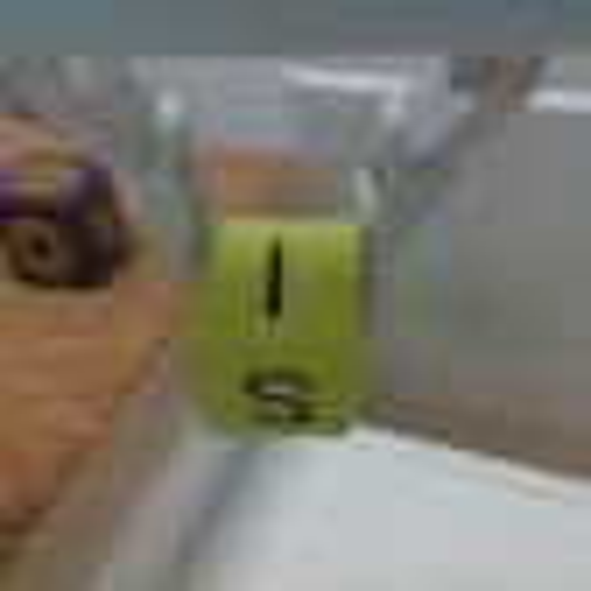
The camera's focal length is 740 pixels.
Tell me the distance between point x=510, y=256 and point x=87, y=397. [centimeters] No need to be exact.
22cm.

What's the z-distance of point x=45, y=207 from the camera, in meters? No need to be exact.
0.24m.

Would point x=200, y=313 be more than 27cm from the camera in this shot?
Nope.

